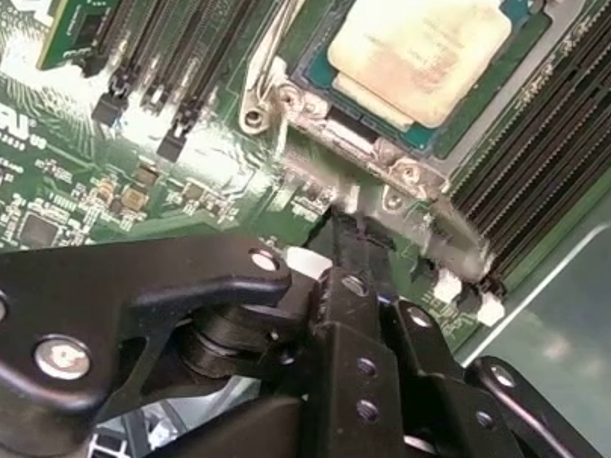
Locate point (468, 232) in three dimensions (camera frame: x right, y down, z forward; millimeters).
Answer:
(57, 1, 213)

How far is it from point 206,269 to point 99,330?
1.16 inches

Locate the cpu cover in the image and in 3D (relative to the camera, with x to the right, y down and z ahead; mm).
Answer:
(345,130), at (13, -31, 192)

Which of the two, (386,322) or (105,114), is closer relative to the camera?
(386,322)

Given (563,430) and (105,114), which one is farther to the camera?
(105,114)

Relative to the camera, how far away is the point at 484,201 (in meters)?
0.210

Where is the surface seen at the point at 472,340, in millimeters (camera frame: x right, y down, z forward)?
(67, 45, 239)

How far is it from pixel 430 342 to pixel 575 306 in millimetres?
103

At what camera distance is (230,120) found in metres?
0.194

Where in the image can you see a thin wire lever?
[274, 50]

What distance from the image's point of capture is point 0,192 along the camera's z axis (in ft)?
0.665

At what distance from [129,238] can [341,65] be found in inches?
3.74

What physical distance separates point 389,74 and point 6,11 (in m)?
0.112

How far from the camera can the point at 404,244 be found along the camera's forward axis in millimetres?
212

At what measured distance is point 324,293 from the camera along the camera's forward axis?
0.123 metres

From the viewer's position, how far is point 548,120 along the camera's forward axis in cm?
19.8

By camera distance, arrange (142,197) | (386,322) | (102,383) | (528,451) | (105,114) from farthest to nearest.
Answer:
1. (142,197)
2. (105,114)
3. (386,322)
4. (528,451)
5. (102,383)

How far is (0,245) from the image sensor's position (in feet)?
0.696

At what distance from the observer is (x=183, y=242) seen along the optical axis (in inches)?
4.26
